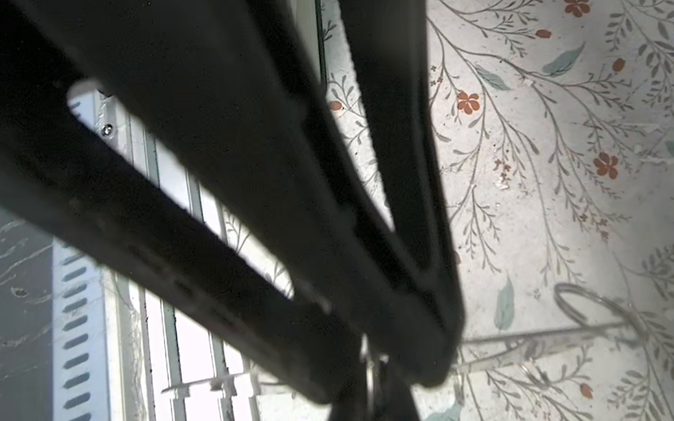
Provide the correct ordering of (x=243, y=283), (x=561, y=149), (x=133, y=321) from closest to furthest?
(x=243, y=283) < (x=561, y=149) < (x=133, y=321)

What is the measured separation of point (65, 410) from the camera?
1.110ft

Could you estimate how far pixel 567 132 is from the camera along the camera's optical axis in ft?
0.899

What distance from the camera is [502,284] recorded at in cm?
27.0

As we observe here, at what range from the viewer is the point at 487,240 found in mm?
277

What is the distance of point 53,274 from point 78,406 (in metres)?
0.087

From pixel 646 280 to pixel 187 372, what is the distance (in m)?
0.265

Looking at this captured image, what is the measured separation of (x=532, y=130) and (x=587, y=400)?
136mm

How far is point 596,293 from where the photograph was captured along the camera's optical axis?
0.831 feet

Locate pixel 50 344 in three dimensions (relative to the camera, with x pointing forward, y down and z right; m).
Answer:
(0.353, 0.078, -0.187)

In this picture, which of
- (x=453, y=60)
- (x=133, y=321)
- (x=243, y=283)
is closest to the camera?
(x=243, y=283)

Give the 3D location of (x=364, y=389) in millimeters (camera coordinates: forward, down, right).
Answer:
(88, 28, 5)

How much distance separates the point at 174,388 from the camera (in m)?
0.321

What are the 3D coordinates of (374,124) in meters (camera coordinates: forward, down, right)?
(0.080, -0.014, 0.006)

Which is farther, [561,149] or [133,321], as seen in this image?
[133,321]

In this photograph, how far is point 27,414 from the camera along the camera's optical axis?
346 mm

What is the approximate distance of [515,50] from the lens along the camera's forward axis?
0.295 meters

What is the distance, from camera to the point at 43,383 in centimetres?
34.8

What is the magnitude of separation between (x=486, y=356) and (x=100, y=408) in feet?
0.768

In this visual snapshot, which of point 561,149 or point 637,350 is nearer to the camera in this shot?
point 637,350

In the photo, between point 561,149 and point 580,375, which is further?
point 561,149

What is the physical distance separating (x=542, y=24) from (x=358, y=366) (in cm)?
27.8

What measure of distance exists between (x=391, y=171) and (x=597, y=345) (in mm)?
220
